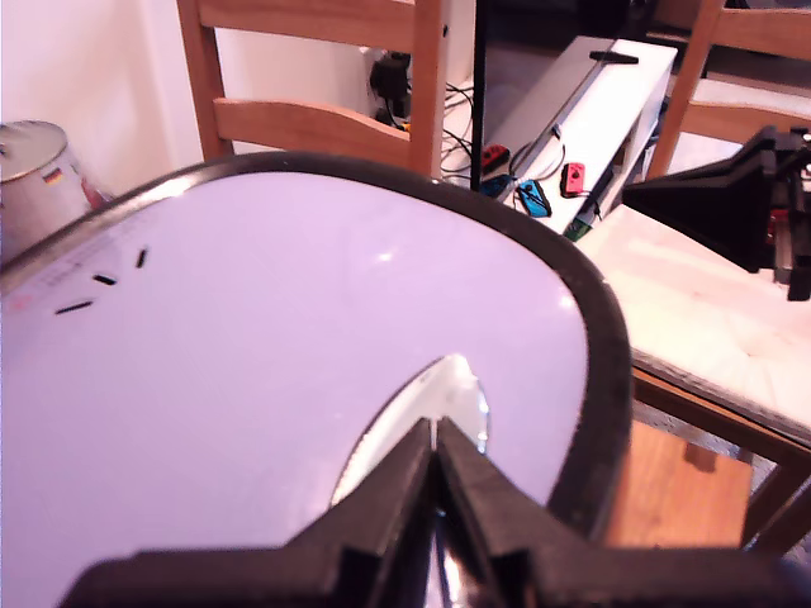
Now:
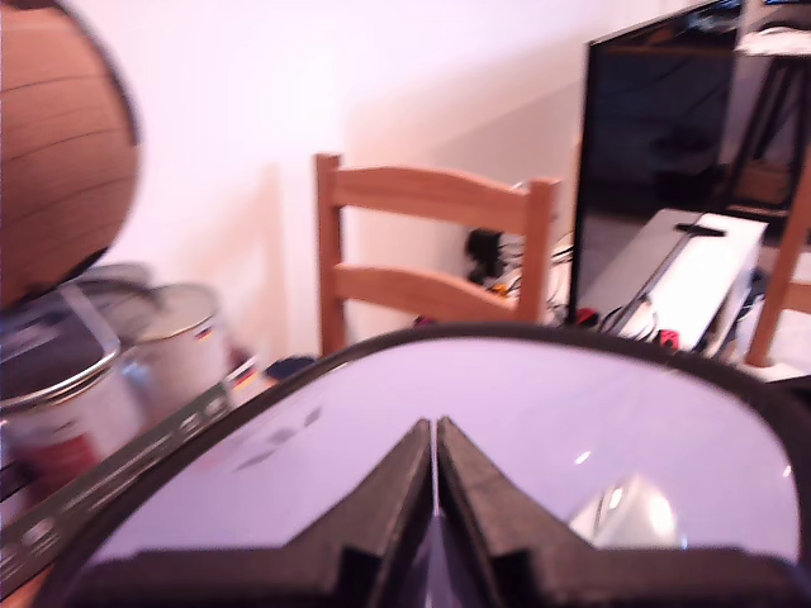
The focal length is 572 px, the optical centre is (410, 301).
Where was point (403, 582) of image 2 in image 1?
on the gripper
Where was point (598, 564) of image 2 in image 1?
on the gripper
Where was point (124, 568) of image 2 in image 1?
on the gripper
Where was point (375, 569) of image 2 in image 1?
on the gripper
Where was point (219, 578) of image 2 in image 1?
on the gripper
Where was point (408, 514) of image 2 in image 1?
on the gripper
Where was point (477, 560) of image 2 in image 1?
on the gripper
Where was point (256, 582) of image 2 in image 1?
on the gripper
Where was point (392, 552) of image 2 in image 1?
on the gripper
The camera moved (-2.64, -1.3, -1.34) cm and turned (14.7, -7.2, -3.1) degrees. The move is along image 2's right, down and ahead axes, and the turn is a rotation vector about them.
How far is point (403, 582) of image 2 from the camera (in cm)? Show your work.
Match in image 1: it moves with the camera, so can't triangulate
Estimated depth ≈ 8.8 cm
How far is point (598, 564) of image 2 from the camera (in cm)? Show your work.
Match in image 1: it moves with the camera, so can't triangulate
Estimated depth ≈ 5.5 cm
